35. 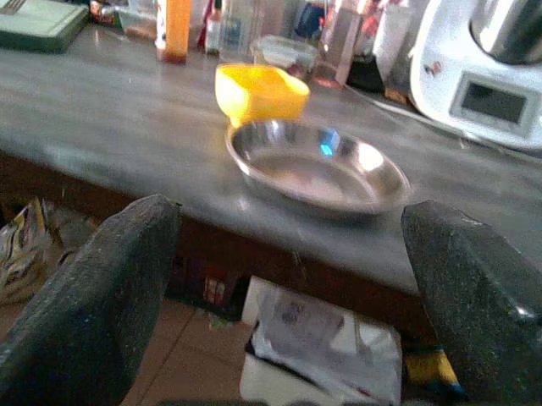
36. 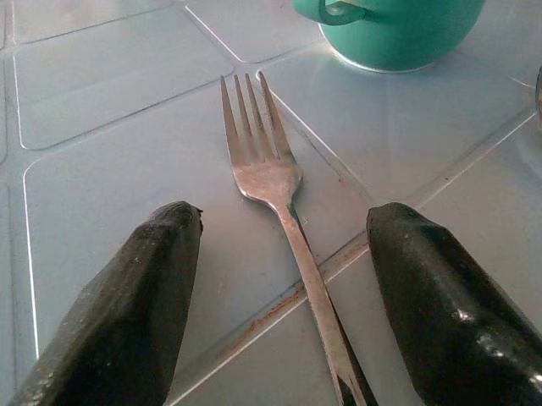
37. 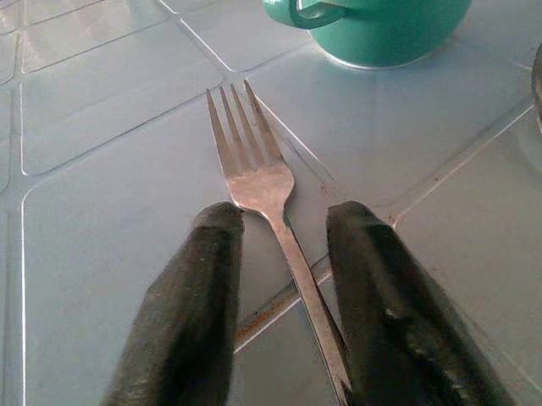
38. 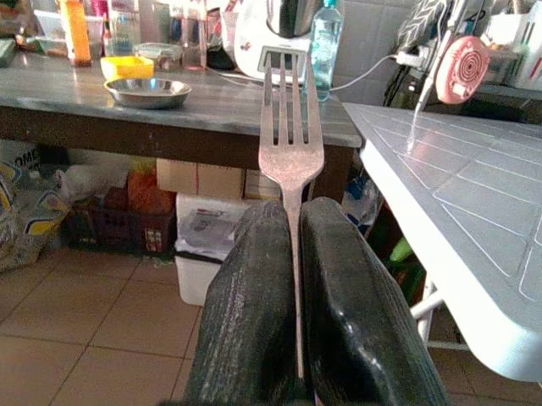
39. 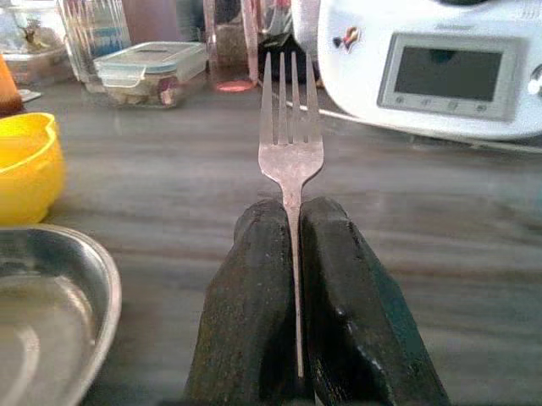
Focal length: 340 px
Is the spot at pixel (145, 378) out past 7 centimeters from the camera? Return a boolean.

True

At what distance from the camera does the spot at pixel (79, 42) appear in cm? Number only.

50.6

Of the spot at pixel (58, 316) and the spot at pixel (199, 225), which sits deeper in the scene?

spot at pixel (199, 225)

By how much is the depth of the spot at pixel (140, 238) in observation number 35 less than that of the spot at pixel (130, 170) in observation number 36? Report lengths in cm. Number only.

5.7

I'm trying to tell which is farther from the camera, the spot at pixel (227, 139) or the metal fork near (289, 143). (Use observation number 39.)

spot at pixel (227, 139)

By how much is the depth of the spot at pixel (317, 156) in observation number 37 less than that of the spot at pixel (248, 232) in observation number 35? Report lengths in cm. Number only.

12.9

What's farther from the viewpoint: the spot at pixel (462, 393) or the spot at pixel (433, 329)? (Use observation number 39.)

spot at pixel (433, 329)

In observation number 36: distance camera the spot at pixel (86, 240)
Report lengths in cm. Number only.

10.8

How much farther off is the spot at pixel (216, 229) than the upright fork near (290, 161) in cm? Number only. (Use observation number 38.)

98.8

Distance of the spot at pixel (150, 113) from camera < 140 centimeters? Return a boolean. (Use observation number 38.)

True

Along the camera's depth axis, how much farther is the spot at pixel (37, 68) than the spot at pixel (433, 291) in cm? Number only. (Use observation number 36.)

12.1

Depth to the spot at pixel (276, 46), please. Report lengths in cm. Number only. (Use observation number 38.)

96.5

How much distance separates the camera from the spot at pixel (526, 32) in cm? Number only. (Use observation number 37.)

16.1

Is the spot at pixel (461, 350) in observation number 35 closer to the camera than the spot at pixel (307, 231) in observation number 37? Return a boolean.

True

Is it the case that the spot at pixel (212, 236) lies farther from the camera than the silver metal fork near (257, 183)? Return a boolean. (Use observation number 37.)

False

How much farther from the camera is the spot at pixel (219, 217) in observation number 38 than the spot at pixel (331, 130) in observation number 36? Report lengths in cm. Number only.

103.1

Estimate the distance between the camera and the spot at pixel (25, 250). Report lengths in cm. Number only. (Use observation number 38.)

119.4

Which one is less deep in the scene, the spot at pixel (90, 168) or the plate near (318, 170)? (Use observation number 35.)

spot at pixel (90, 168)

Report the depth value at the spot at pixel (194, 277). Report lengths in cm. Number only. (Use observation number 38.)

109.2

